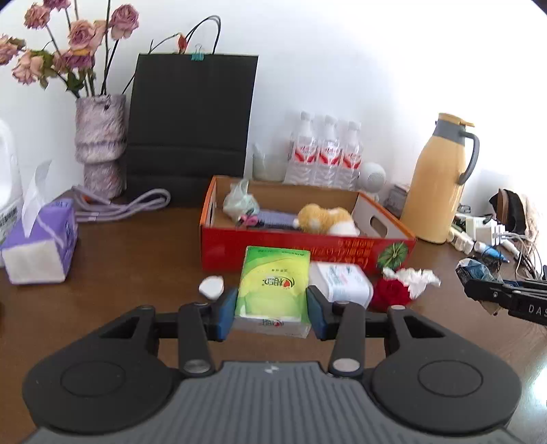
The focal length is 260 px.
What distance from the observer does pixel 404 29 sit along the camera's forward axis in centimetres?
48.6

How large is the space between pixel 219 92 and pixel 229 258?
32.2 cm

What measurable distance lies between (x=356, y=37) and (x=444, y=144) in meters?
0.353

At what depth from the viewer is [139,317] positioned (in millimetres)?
80

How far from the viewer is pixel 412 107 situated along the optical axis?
60.2 cm

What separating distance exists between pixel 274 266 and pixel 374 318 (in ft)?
0.280

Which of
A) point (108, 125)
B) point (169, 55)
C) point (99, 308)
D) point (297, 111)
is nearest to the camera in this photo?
point (99, 308)

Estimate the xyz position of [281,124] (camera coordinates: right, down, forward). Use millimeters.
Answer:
(23, -254, 587)

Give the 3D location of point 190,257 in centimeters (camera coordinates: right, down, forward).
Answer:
(-12.0, 4.2, 36.3)

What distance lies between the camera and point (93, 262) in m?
0.302

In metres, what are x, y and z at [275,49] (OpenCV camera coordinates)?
(0.006, -0.426, 0.496)

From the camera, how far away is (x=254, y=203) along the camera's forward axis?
47.5cm

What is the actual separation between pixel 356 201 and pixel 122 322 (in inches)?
21.93

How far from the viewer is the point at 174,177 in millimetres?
492

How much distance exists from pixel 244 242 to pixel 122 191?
15.99 inches

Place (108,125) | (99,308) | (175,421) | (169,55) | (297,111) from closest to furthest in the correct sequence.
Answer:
(175,421) → (99,308) → (169,55) → (108,125) → (297,111)

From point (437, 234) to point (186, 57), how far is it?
681mm

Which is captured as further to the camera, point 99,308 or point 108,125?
point 108,125

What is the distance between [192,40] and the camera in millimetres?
450

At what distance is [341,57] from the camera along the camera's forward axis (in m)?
0.521

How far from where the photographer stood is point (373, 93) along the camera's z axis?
0.575 meters

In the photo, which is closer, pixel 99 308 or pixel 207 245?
pixel 99 308

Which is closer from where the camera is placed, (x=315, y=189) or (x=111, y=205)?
(x=111, y=205)
